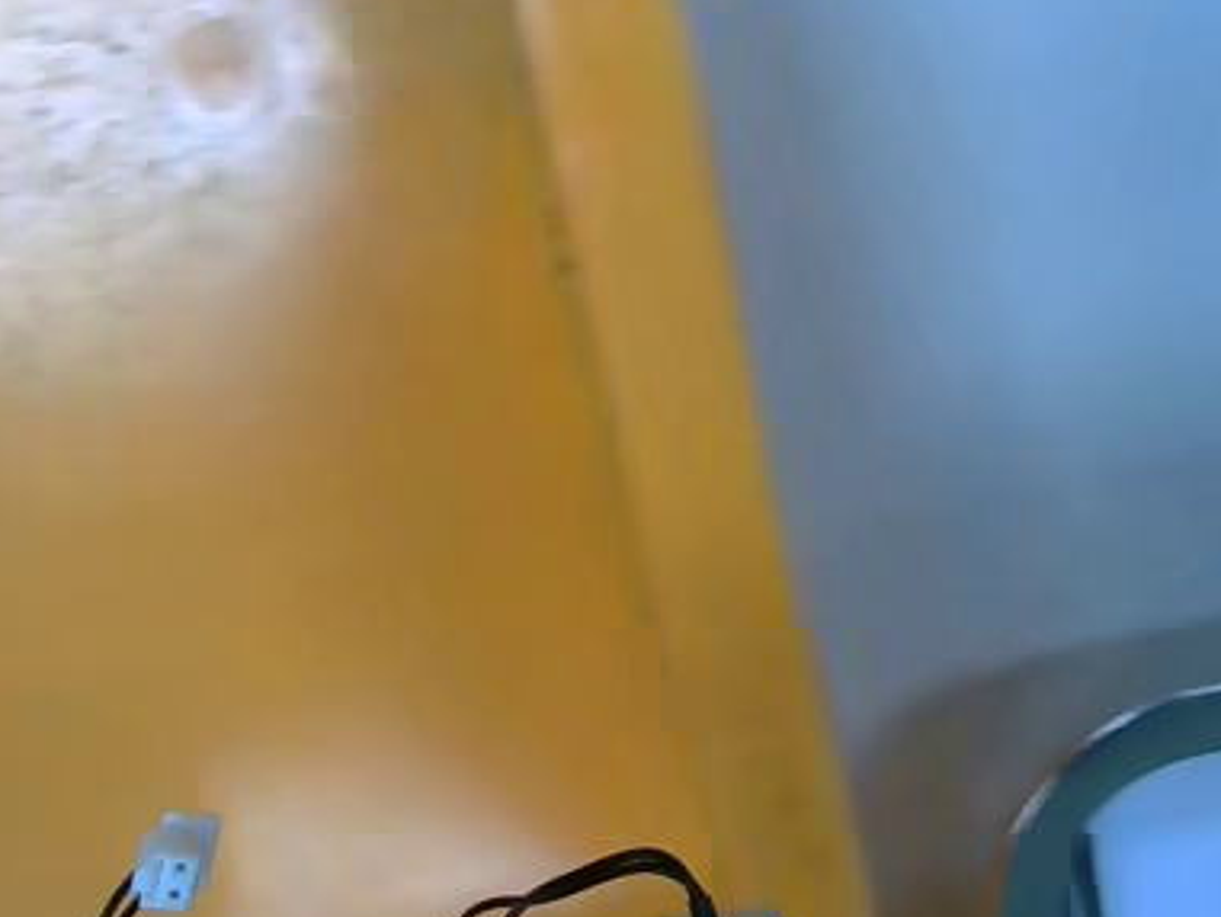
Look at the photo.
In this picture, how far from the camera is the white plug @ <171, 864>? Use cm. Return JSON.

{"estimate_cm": 22.5}

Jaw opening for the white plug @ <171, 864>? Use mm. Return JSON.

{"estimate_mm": 13}

